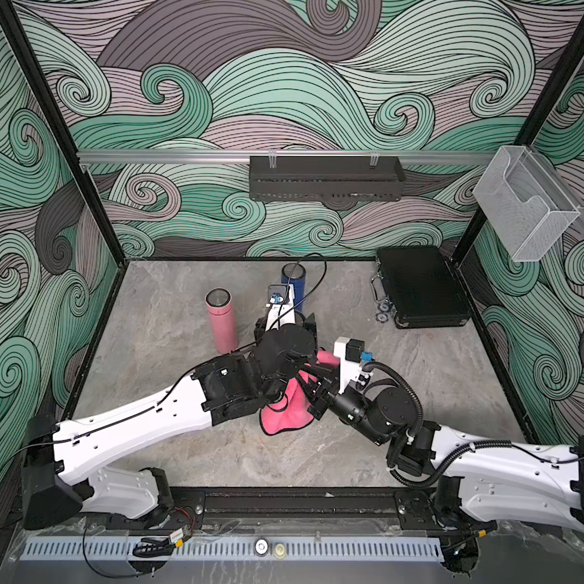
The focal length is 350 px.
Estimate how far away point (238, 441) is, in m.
0.845
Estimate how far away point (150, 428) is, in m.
0.433
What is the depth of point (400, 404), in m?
0.539
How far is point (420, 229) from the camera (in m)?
1.197
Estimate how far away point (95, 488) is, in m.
0.489
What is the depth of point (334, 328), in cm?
105.6
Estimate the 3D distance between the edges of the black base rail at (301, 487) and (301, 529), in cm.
7.5
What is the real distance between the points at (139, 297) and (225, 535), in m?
0.713
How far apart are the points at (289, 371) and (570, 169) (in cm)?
82.6
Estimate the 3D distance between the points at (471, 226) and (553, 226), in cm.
38.4
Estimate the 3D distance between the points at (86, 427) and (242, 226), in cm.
84.7
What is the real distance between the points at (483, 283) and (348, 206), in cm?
50.0
